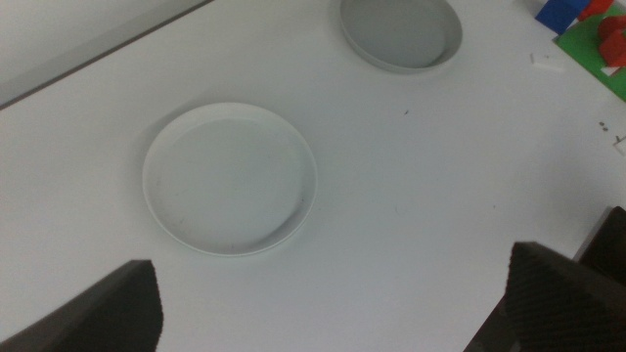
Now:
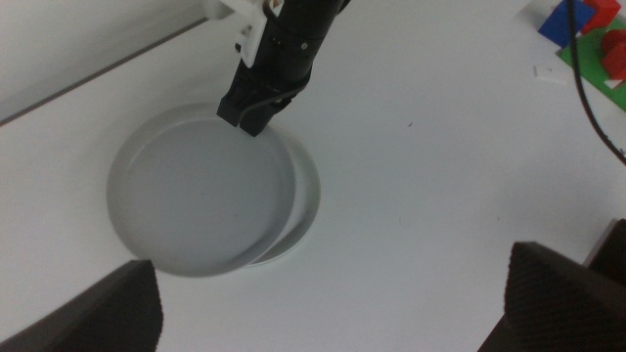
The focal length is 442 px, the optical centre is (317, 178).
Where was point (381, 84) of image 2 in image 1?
[378, 72]
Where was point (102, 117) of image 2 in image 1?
[96, 107]
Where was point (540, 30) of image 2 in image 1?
[537, 17]
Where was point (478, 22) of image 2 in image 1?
[475, 8]
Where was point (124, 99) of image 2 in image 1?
[118, 88]
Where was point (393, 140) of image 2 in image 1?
[389, 129]
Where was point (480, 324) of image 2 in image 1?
[475, 311]
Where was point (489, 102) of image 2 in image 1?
[486, 90]
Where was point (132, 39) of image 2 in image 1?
[126, 27]
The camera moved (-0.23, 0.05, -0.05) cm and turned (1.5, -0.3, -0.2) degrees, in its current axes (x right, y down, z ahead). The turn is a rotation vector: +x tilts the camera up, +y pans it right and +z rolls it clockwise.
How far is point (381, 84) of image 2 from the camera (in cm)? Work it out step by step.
In image 1: (378, 72)
Lens distortion: small
Corrected for the turn = (378, 72) rotated by (-1.5, 0.3, 0.2) degrees = (380, 84)
Shift in x = 380 - 381 = -1 px, too small to triangulate
Estimated depth: about 61.9 cm
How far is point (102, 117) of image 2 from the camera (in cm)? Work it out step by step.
In image 1: (96, 107)
Lens distortion: small
Corrected for the turn = (96, 107) rotated by (-1.5, 0.3, 0.2) degrees = (100, 118)
Shift in x = 100 - 102 = -2 px, too small to triangulate
Estimated depth: about 53.3 cm
